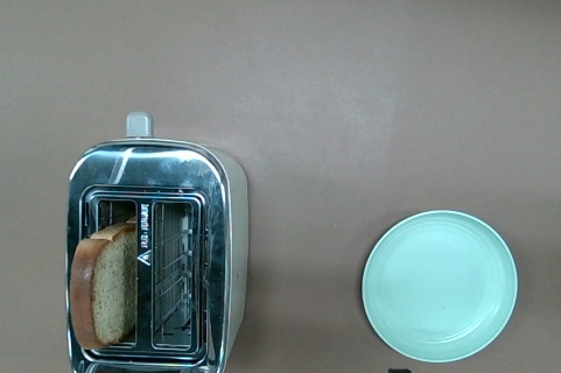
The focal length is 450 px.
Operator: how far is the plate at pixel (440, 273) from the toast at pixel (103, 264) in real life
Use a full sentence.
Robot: The direct distance between the toast at pixel (103, 264) and the plate at pixel (440, 273) works out to 412 mm.
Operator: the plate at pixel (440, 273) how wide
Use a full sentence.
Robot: To fit around the plate at pixel (440, 273), the fingers should spread 196 mm.
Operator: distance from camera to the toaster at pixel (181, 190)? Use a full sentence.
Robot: Relative to the camera, the toaster at pixel (181, 190) sits at a depth of 405 mm.
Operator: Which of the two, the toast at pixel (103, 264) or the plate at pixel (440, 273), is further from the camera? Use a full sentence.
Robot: Of the toast at pixel (103, 264) and the plate at pixel (440, 273), the more distant from the viewpoint is the plate.
